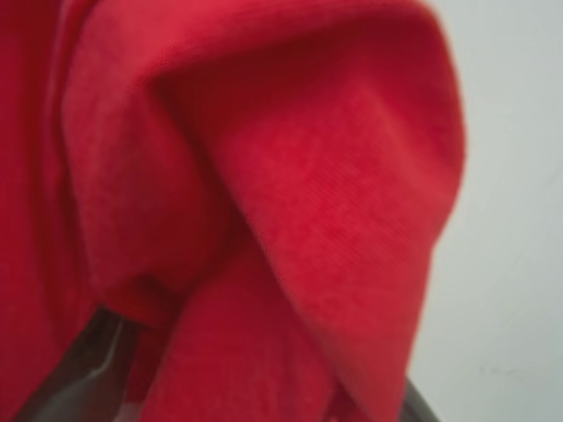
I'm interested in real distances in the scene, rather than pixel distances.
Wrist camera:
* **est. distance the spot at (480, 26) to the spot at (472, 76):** 0.05 meters.
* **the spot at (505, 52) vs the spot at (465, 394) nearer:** The spot at (505, 52).
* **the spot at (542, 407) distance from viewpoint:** 0.54 meters.
